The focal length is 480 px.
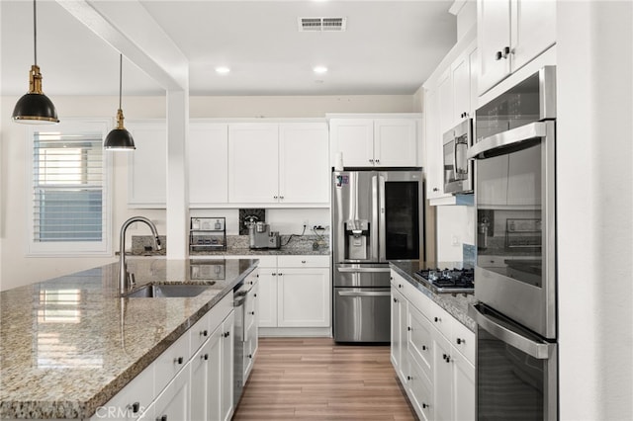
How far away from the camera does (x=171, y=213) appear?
4109mm

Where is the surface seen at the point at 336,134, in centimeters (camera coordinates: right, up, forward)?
(22, 83, 527)

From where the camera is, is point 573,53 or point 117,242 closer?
point 573,53

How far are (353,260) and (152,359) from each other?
12.3ft

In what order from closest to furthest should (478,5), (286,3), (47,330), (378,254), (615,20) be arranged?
1. (615,20)
2. (47,330)
3. (478,5)
4. (286,3)
5. (378,254)

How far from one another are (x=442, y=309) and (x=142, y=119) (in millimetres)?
4490

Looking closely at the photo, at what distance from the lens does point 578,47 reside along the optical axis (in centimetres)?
117

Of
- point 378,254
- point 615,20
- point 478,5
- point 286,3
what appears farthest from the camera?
point 378,254

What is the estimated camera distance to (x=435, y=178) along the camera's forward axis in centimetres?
373

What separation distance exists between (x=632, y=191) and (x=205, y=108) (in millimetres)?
5400

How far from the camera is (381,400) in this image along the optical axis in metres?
3.45

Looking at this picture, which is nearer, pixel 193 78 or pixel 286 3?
pixel 286 3

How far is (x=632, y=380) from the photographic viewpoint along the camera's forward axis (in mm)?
1070

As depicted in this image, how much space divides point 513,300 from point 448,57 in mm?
2083

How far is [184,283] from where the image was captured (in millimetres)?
2816

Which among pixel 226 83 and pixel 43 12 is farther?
pixel 226 83

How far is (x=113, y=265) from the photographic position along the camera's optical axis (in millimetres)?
3602

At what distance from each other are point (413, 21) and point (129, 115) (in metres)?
3.79

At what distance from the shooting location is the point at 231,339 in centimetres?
288

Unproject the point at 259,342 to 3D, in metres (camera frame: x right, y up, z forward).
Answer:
(-0.60, -1.40, 5.11)

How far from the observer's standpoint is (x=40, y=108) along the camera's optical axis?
2.72 m

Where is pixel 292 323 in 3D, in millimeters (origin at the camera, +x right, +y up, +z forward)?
(-265, -1238, 5258)

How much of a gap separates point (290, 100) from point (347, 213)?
174cm
